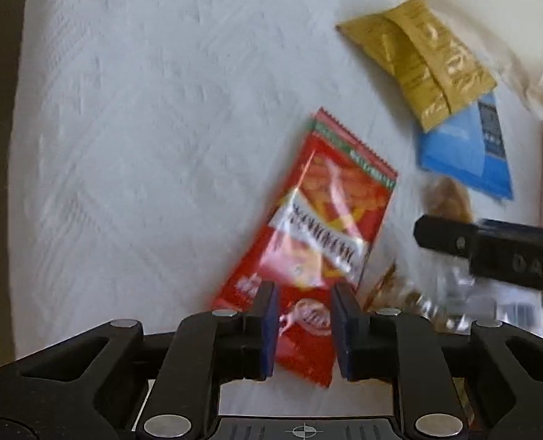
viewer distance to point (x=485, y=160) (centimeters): 31
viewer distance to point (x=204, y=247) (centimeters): 21
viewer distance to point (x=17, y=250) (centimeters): 17
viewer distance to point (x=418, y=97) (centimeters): 29
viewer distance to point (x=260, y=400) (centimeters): 19
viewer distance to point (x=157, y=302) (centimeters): 19
